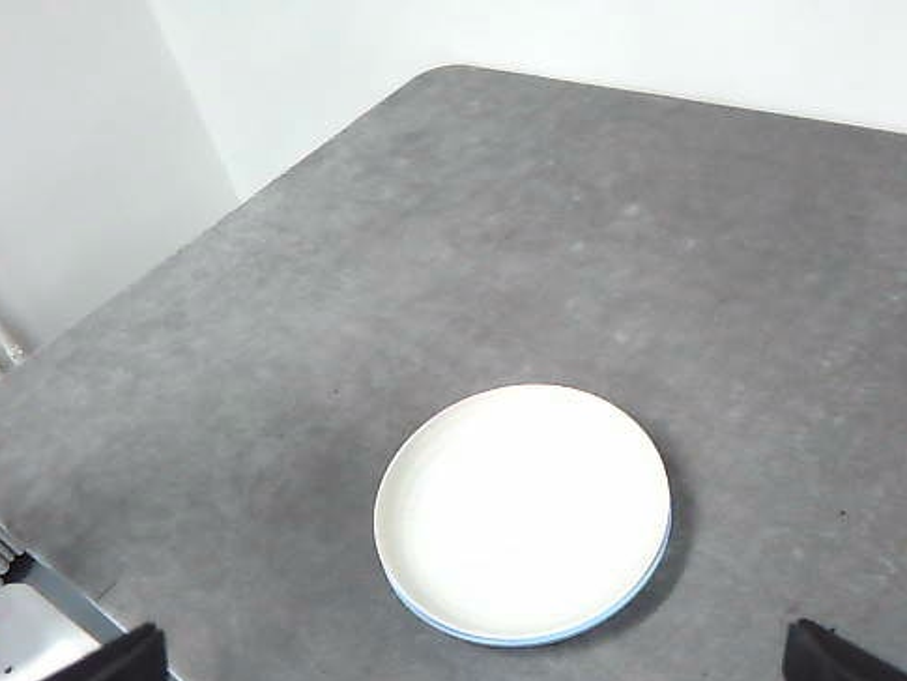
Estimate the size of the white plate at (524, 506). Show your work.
Real span ≈ 20.4 cm
Edge pixels: (374, 515), (670, 515)
Span in the image = 670 - 374 = 296 px
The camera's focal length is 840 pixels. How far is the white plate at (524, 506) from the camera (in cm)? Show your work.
Depth = focal length × real span / span in the image = 840 × 20.4 / 296 = 57.9 cm
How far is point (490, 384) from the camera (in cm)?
69.2
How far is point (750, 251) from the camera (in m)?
0.73
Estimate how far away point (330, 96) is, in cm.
127.4
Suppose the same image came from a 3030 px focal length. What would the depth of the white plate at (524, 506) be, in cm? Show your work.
Depth = focal length × real span / span in the image = 3030 × 20.4 / 296 = 208.8 cm
